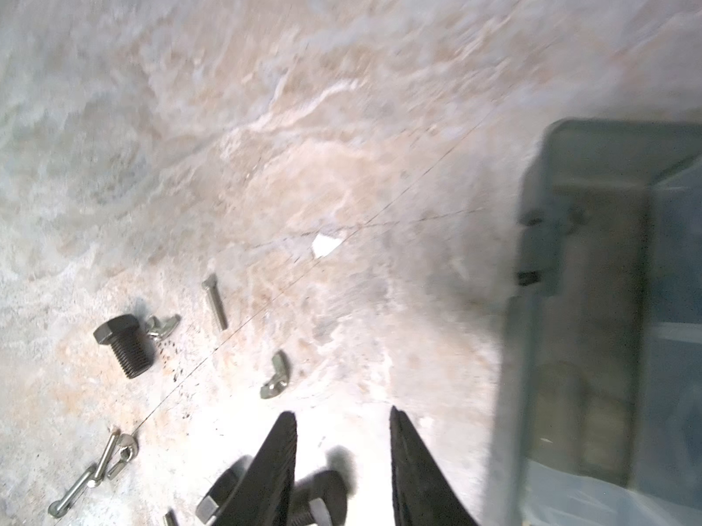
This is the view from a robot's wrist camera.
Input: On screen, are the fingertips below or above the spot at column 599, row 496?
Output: above
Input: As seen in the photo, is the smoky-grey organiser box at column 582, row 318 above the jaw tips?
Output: yes
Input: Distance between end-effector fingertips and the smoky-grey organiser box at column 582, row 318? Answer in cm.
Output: 14.9 cm
